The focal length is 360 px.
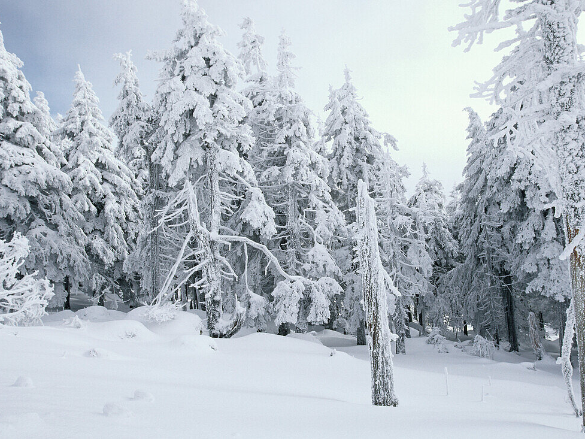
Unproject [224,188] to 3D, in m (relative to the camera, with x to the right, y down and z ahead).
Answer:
(-3.23, -1.48, 17.38)

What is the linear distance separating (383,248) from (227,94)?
1068 cm

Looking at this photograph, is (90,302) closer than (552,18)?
No

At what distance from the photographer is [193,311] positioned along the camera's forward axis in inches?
961

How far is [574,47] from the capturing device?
19.2ft

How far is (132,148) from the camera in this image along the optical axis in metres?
19.4

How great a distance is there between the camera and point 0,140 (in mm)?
18842

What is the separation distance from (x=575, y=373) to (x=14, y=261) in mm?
23178

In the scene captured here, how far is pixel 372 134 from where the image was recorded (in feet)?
64.7

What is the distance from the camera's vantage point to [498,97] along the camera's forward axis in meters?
6.86

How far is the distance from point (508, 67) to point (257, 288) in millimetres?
15623

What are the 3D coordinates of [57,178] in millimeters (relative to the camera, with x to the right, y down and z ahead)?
(-12356, -2146, 19639)

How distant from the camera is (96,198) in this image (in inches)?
948

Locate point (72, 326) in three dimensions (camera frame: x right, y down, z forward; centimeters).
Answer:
(-704, 344, 1193)

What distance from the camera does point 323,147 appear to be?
68.9ft

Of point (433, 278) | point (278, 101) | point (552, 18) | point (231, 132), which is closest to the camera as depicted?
point (552, 18)

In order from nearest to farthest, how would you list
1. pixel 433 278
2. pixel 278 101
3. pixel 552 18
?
pixel 552 18
pixel 278 101
pixel 433 278

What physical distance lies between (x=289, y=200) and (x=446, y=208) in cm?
2688

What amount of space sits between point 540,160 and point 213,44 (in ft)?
42.3

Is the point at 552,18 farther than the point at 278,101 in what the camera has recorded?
No

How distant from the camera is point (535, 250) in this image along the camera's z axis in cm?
1710

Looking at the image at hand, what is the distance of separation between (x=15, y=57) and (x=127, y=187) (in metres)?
9.04

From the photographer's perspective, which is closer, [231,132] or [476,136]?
[231,132]
